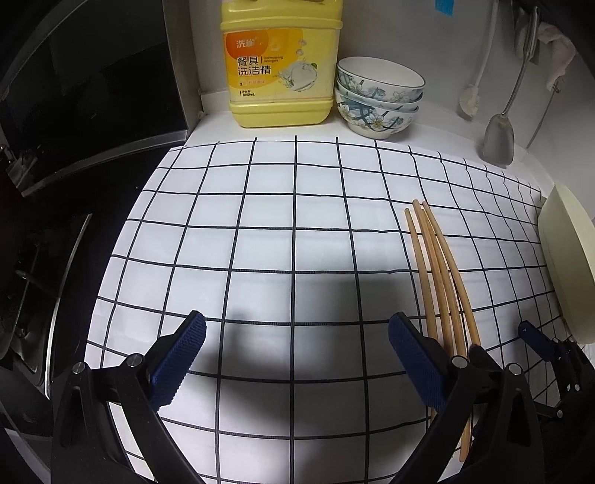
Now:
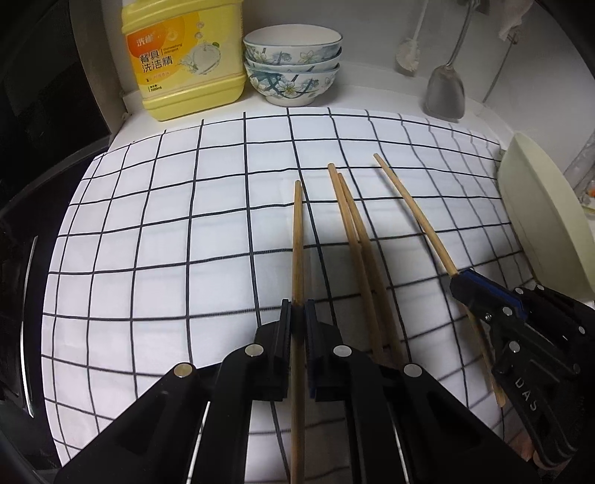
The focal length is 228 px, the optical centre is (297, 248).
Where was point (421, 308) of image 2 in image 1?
[481, 330]
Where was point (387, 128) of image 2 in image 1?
[455, 171]
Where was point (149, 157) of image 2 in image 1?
[241, 161]
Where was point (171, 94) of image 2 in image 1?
[262, 103]
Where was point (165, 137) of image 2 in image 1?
[258, 145]
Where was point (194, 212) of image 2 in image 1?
[297, 224]
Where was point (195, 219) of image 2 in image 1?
[298, 231]
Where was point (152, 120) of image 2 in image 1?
[234, 125]
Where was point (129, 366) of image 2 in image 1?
[215, 368]
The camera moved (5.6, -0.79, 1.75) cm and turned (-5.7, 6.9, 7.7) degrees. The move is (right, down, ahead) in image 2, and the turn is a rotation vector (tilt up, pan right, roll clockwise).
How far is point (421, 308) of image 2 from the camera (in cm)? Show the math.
In image 1: (481, 330)
Lens distortion: too large to triangulate
Depth ≈ 14.6 cm
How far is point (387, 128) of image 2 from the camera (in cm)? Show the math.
In image 1: (455, 171)
Lens distortion: too large to triangulate
Depth ≈ 22.8 cm
